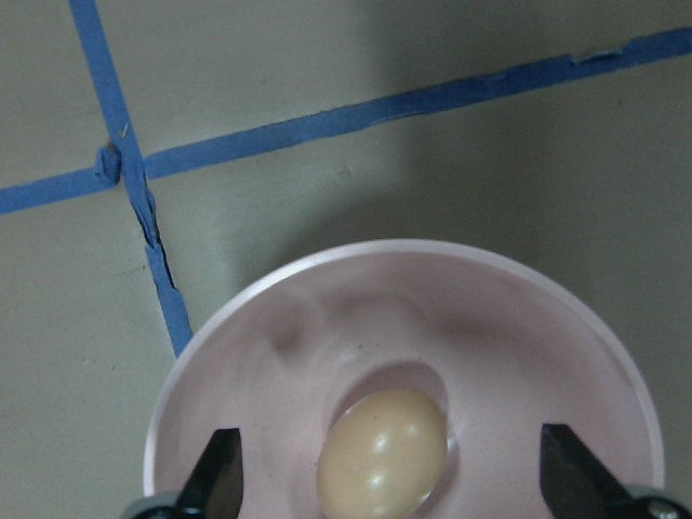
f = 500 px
- camera depth of the spot at [388, 235] (cm): 20.3
- the spot at [8, 391] depth (cm): 21.6
- depth reading for the spot at [612, 338] (cm): 13.5
- estimated depth of the spot at [643, 398] (cm): 13.8
- nearest to cam (the spot at [577, 497]|the spot at [83, 131]): spot at [577, 497]
- the spot at [198, 169] z distance from camera (cm): 19.9
- distance between the spot at [83, 131] and the spot at [388, 235] (cm): 12.7
- distance between the spot at [643, 398] and the spot at [612, 338] (cm): 2.0
